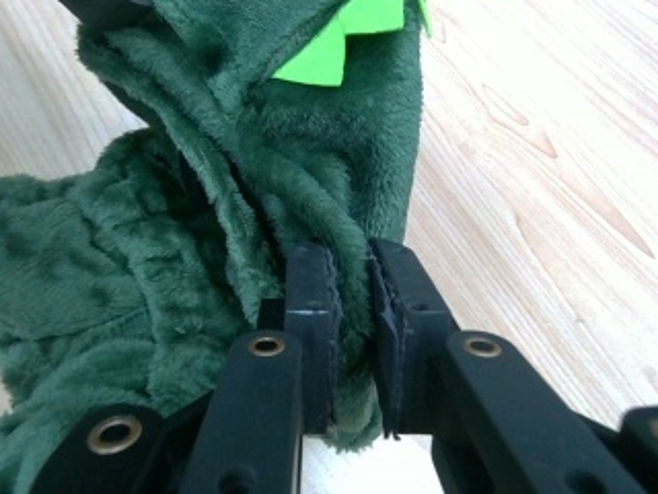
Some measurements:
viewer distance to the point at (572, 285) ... 22.3 cm
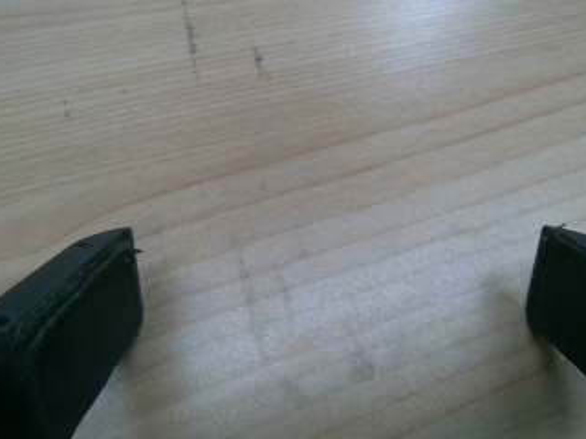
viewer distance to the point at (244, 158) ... 11.7 cm
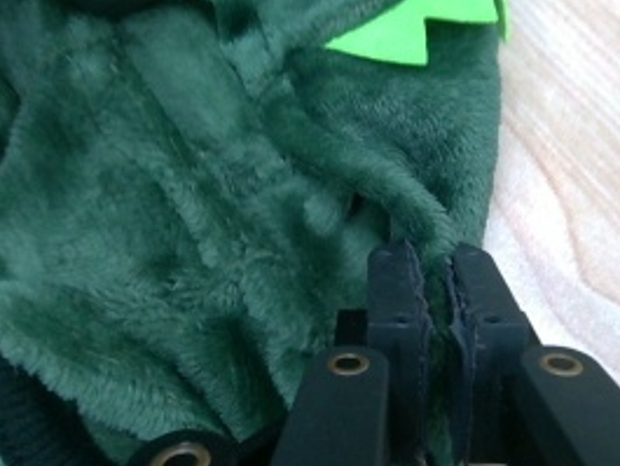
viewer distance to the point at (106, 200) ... 9.0 cm
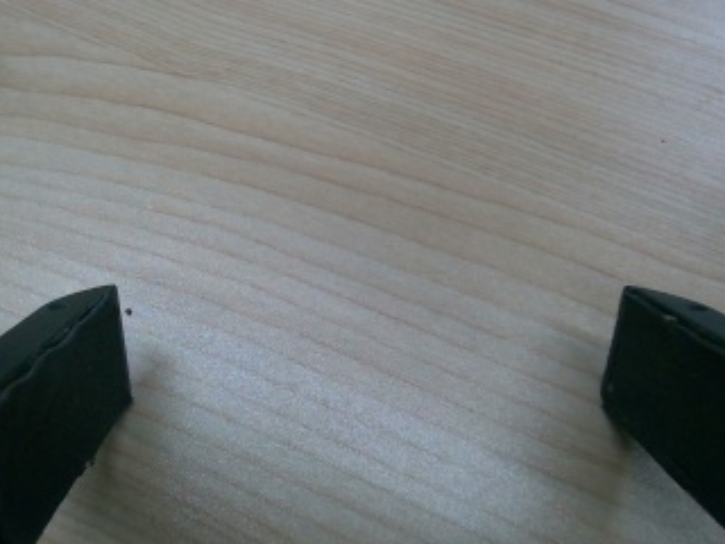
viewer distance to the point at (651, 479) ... 9.2 cm
